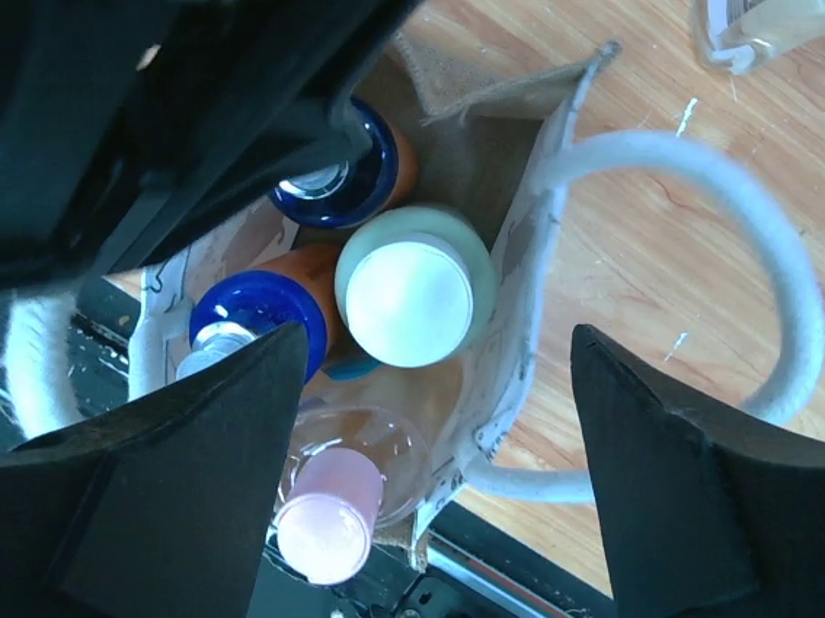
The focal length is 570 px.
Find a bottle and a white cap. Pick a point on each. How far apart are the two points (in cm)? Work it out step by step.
Bottle: pixel (341, 195), depth ≈ 21.9 cm
White cap: pixel (409, 291), depth ≈ 20.6 cm
Difference in the image plane ≈ 4.6 cm
Depth difference = 21.9 - 20.6 = 1.3 cm
Distance = √(difference in the image plane² + depth difference²) = √(4.6² + 1.3²) = 4.8 cm
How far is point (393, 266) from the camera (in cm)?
20.6
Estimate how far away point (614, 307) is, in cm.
36.8
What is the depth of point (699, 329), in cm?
37.1
